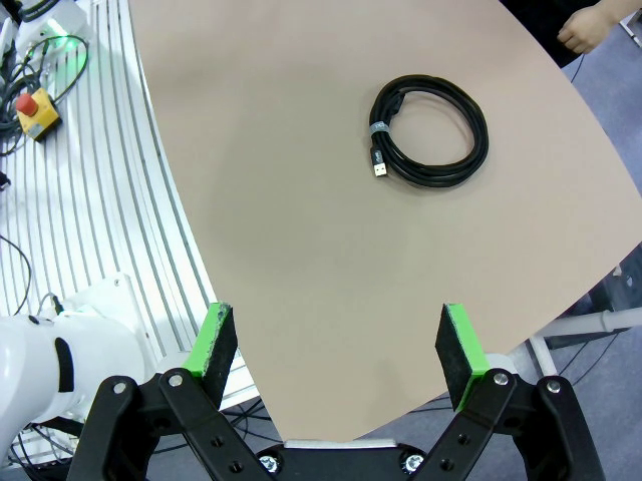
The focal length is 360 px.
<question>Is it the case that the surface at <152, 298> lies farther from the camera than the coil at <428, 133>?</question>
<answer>yes</answer>
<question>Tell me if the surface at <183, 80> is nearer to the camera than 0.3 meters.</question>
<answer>no</answer>
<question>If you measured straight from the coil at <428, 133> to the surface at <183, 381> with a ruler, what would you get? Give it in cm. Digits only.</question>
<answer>39.4</answer>
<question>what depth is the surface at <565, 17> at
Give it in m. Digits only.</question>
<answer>0.576</answer>
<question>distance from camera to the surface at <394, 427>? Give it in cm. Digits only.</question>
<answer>114.7</answer>
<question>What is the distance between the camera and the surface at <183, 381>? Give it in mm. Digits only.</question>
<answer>93</answer>
